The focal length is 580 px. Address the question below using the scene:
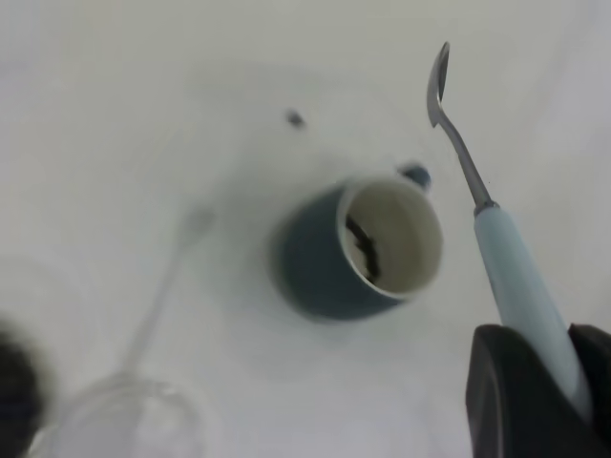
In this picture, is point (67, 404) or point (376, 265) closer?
point (67, 404)

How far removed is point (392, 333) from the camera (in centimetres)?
46.8

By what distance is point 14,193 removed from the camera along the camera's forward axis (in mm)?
369

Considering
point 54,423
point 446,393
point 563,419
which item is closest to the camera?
point 563,419

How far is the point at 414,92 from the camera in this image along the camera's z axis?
0.54 meters

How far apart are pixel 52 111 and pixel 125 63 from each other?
6.4cm

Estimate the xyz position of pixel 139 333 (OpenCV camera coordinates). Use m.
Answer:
(-0.112, 0.064, 0.382)

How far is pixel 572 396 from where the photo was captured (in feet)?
0.38

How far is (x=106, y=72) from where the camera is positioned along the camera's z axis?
16.30 inches

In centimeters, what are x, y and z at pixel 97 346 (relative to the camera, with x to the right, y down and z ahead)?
(-13.4, 7.0, 36.9)

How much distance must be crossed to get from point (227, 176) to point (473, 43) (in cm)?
31.6

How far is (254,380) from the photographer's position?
408 mm

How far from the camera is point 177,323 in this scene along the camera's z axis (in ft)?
1.29

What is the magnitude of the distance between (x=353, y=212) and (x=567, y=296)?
0.27 meters

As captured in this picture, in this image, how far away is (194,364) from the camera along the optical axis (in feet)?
1.29

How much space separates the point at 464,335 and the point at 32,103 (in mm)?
373

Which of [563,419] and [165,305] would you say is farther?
[165,305]
